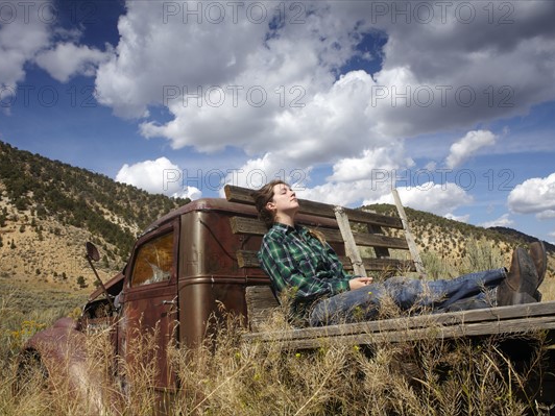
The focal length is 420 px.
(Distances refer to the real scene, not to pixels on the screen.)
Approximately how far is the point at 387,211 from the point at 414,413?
46.4 metres

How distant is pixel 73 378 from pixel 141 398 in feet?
2.41

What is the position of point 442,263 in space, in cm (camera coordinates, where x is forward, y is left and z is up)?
(1175, -461, -155)

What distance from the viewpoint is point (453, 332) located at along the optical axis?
2031 mm

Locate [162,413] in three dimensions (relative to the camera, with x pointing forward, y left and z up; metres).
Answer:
(3.15, 0.88, -1.57)

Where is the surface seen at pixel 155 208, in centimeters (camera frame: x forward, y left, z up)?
(4202, 1240, -1)

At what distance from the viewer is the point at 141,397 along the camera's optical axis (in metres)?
2.87

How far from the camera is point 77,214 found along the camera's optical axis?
32.2m

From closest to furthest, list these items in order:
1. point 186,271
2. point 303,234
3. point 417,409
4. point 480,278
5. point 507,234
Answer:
point 417,409 → point 480,278 → point 186,271 → point 303,234 → point 507,234

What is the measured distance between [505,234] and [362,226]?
3252 cm

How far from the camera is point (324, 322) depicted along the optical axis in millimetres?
2894

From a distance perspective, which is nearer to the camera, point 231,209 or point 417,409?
point 417,409

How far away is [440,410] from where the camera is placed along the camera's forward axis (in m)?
2.19

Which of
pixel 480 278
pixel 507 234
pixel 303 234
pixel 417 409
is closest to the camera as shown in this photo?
pixel 417 409

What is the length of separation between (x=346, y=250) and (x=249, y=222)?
1.43m

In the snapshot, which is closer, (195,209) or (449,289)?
(449,289)

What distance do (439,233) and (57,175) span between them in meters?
38.4

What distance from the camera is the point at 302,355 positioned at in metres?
2.64

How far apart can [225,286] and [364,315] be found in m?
1.14

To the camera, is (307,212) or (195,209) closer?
(195,209)

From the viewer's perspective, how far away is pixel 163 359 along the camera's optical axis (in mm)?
3295

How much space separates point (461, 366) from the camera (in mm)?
2269

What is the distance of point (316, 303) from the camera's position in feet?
10.2
